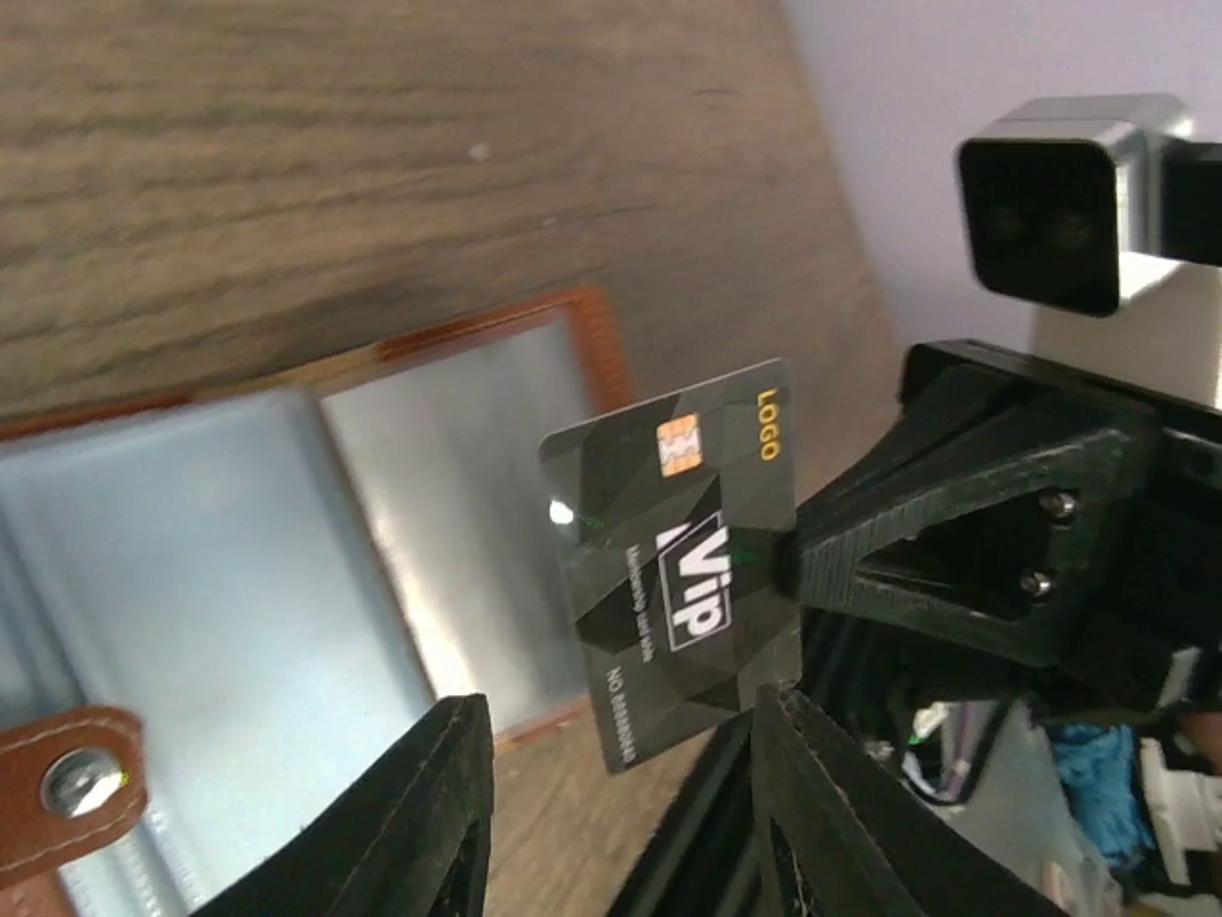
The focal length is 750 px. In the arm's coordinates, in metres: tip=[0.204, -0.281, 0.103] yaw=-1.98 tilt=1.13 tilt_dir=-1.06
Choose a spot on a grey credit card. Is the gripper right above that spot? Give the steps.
Grey credit card: at (673, 488)
Where the gripper would land: (282, 742)
Gap right in the picture ~ 0.032 m
Gap up in the picture ~ 0.045 m
Picture right, in the arm's axes = (cos(yaw), sin(yaw)) = (cos(-1.98), sin(-1.98)) = (-0.398, -0.917)
Picture up, in the arm's axes = (-sin(yaw), cos(yaw)) = (0.917, -0.398)
Move = gap right * picture right + gap up * picture up = 0.032 * (-0.398, -0.917) + 0.045 * (0.917, -0.398) = (0.029, -0.047) m
New position = tip + move = (0.204, -0.281) + (0.029, -0.047) = (0.233, -0.328) m
Length of the move = sqrt(0.029**2 + (-0.047)**2) = 0.055 m
Lined up (within 0.02 m)? 0.055 >= 0.02, so no
